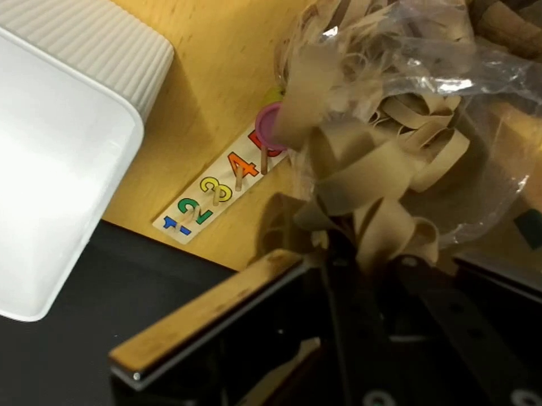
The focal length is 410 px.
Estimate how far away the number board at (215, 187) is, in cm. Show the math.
Real span ~ 5.2 cm
Edge pixels: (202, 174), (231, 204)
Span in pixels = sqrt((231 - 202)**2 + (204 - 174)**2) = 42 px
Distance = focal length * real span / span in pixels = 410 * 5.2 / 42 = 50.8 cm
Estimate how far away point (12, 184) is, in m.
0.506
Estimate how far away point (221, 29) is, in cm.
39.5
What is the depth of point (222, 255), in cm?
57.3
